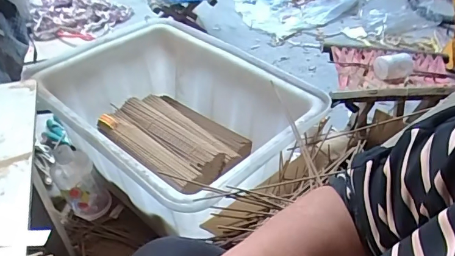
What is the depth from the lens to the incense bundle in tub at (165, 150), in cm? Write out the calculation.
Opposite edges: (102, 114), (220, 176)
Real span across the view ~ 33.3 cm
Apparent span = sqrt((220 - 102)**2 + (176 - 114)**2) = 133 px
Focal length ~ 420 px
Distance = focal length * real span / apparent span = 420 * 33.3 / 133 = 105.2 cm
